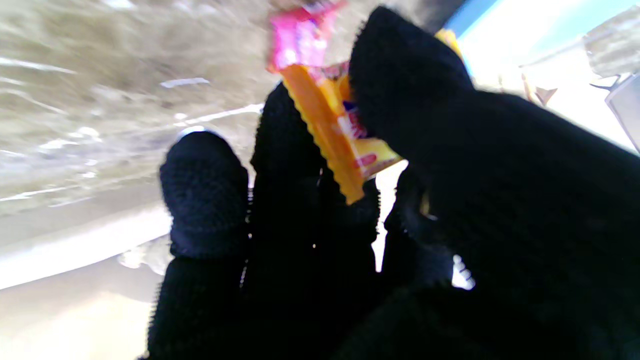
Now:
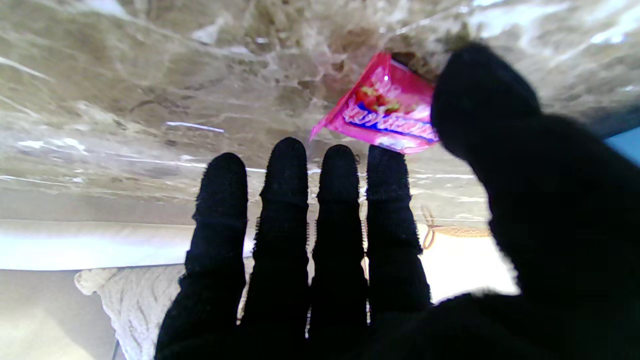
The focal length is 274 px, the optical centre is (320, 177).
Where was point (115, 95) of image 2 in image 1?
[123, 72]
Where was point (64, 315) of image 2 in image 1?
[124, 289]
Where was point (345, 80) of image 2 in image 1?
[281, 11]
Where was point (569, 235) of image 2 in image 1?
on the gripper
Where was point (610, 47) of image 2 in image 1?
out of view
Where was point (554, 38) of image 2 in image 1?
out of view
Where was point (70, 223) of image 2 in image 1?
[93, 218]
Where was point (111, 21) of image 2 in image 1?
[121, 13]
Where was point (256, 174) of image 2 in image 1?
[238, 113]
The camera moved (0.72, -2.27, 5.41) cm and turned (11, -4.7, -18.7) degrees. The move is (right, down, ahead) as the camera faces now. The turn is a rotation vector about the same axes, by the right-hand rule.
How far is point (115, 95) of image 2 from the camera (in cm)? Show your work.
Same point in image 1: (123, 72)
Lens distortion: small
Without the rotation = (123, 72) rotated by (-11, 4.7, 18.7) degrees = (197, 85)
Shift in x = 197 - 115 = 82 px
Pixels from centre = 197 - 320 = -123 px
Depth = (focal length * move right - pixels from centre * move ahead) / shift = (274 * 0.72 - (-123) * 5.41) / 82 = (197.28 - (-665.43)) / 82 = 862.71 / 82 = 10.5 cm
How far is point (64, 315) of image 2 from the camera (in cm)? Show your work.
Same point in image 1: (124, 289)
Lens distortion: small
Without the rotation = (124, 289) rotated by (-11, 4.7, 18.7) degrees = (109, 276)
Shift in x = 109 - 64 = 45 px
Pixels from centre = 109 - 320 = -211 px
Depth = (focal length * move right - pixels from centre * move ahead) / shift = (274 * 0.72 - (-211) * 5.41) / 45 = (197.28 - (-1141.51)) / 45 = 1338.79 / 45 = 29.8 cm
